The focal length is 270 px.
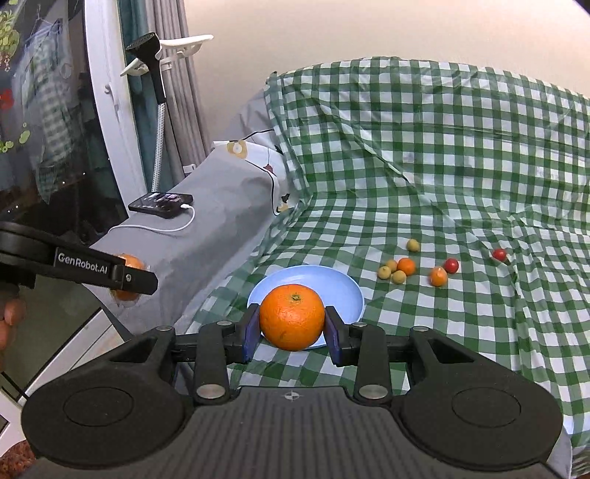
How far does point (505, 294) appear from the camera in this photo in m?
0.418

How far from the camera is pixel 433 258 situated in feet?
1.793

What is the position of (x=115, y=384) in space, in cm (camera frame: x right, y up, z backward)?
(-4.4, -3.4, -5.1)

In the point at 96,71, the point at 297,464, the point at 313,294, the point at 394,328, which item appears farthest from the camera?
the point at 96,71

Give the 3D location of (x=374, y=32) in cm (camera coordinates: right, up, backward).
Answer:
(26.0, 68.7, -65.8)

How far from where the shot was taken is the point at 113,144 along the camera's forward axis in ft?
3.172

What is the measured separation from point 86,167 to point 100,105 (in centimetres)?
48.2

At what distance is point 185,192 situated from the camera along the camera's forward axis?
1.882 feet

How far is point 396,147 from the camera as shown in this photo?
0.699 meters

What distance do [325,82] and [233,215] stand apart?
1.582ft

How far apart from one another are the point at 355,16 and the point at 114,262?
96.8cm

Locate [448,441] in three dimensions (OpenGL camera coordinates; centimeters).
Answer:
(2.9, -3.7, -3.6)

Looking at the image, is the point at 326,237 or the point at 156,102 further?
the point at 156,102

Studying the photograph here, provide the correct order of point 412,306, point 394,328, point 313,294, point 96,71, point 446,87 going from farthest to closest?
point 96,71 → point 446,87 → point 412,306 → point 394,328 → point 313,294

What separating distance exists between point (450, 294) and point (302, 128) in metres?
0.600

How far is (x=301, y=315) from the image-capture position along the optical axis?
0.419 feet

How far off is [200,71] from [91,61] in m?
0.516

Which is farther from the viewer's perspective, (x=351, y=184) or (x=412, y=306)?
(x=351, y=184)

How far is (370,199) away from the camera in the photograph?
74.9 centimetres

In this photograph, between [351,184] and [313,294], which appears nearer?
[313,294]

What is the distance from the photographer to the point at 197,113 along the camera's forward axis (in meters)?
1.061

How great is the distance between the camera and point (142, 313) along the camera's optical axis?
15.11 inches

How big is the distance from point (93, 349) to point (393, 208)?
50.79 inches
